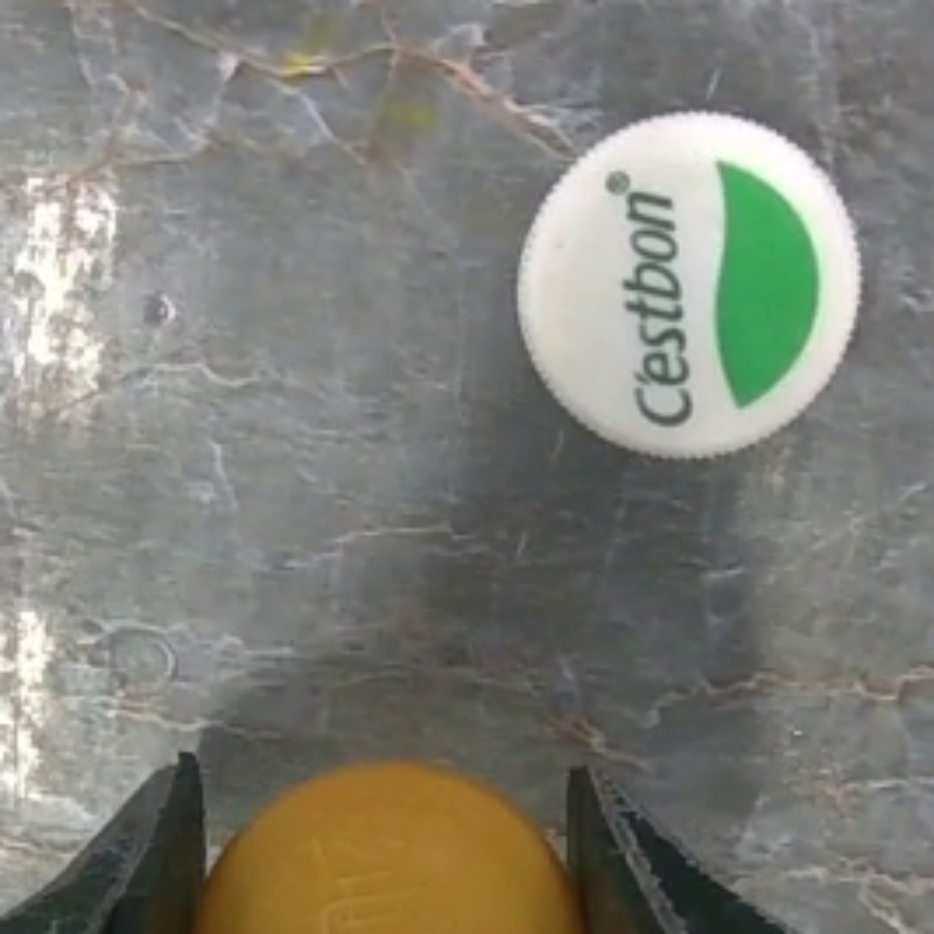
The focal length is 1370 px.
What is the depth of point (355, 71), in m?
0.14
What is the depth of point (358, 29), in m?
0.14
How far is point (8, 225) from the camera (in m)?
0.14
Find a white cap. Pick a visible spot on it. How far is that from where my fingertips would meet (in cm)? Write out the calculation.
Where the fingertips would meet: pixel (395, 806), depth ~ 14.9 cm
White cap: pixel (687, 260), depth ~ 12.7 cm
Ahead = object depth - fingertip depth = 12.7 - 14.9 = -2.2 cm
Right of the fingertips ~ 2.7 cm
Down from the fingertips ~ -5.4 cm
Total distance = sqrt(ahead**2 + right**2 + down**2) = sqrt((-2.2)**2 + 2.7**2 + (-5.4)**2) = 6.4 cm
